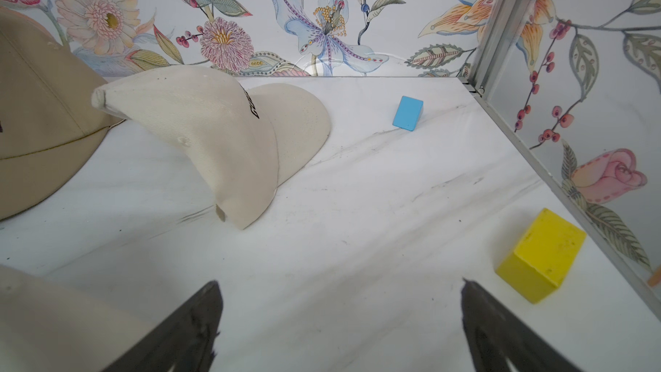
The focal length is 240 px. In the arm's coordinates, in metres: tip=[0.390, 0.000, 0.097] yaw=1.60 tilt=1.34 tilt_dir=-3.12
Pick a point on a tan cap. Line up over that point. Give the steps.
Tan cap: at (54, 128)
Spot straight below the gripper: (337, 360)
Error right in the picture: about -0.307 m
Error up in the picture: about 0.176 m
Picture right, in the arm's axes = (cos(yaw), sin(yaw)) = (cos(1.60), sin(1.60)) = (-0.029, 1.000)
Picture up, in the arm's axes = (-sin(yaw), cos(yaw)) = (-1.000, -0.029)
Move = error right * picture right + error up * picture up = -0.307 * (-0.029, 1.000) + 0.176 * (-1.000, -0.029) = (-0.167, -0.312) m
Goal = tip + move = (0.390, 0.000) + (-0.167, -0.312) = (0.223, -0.312) m
Distance to move = sqrt((-0.167)^2 + (-0.312)^2) = 0.354 m
Lined up before the move (within 0.02 m)? 0.354 >= 0.02, so no
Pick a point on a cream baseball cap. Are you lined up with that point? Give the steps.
Cream baseball cap: at (250, 136)
Spot straight below the gripper: (337, 360)
Error right in the picture: about -0.079 m
Error up in the picture: about 0.135 m
Picture right, in the arm's axes = (cos(yaw), sin(yaw)) = (cos(1.60), sin(1.60)) = (-0.029, 1.000)
Picture up, in the arm's axes = (-sin(yaw), cos(yaw)) = (-1.000, -0.029)
Move = error right * picture right + error up * picture up = -0.079 * (-0.029, 1.000) + 0.135 * (-1.000, -0.029) = (-0.133, -0.083) m
Goal = tip + move = (0.390, 0.000) + (-0.133, -0.083) = (0.257, -0.083) m
Distance to move = sqrt((-0.133)^2 + (-0.083)^2) = 0.157 m
Lined up (within 0.02 m)? 0.157 >= 0.02, so no
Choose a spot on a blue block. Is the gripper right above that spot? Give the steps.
Blue block: at (410, 108)
Spot straight below the gripper: (337, 360)
Error right in the picture: about 0.092 m
Error up in the picture: about 0.245 m
Picture right, in the arm's axes = (cos(yaw), sin(yaw)) = (cos(1.60), sin(1.60)) = (-0.029, 1.000)
Picture up, in the arm's axes = (-sin(yaw), cos(yaw)) = (-1.000, -0.029)
Move = error right * picture right + error up * picture up = 0.092 * (-0.029, 1.000) + 0.245 * (-1.000, -0.029) = (-0.248, 0.085) m
Goal = tip + move = (0.390, 0.000) + (-0.248, 0.085) = (0.142, 0.085) m
Distance to move = sqrt((-0.248)^2 + 0.085^2) = 0.262 m
Lined up (within 0.02 m)? 0.262 >= 0.02, so no
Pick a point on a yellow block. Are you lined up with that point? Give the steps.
Yellow block: at (534, 269)
Spot straight below the gripper: (337, 360)
Error right in the picture: about 0.133 m
Error up in the picture: about 0.042 m
Picture right, in the arm's axes = (cos(yaw), sin(yaw)) = (cos(1.60), sin(1.60)) = (-0.029, 1.000)
Picture up, in the arm's axes = (-sin(yaw), cos(yaw)) = (-1.000, -0.029)
Move = error right * picture right + error up * picture up = 0.133 * (-0.029, 1.000) + 0.042 * (-1.000, -0.029) = (-0.046, 0.132) m
Goal = tip + move = (0.390, 0.000) + (-0.046, 0.132) = (0.344, 0.132) m
Distance to move = sqrt((-0.046)^2 + 0.132^2) = 0.140 m
Lined up (within 0.02 m)? 0.140 >= 0.02, so no
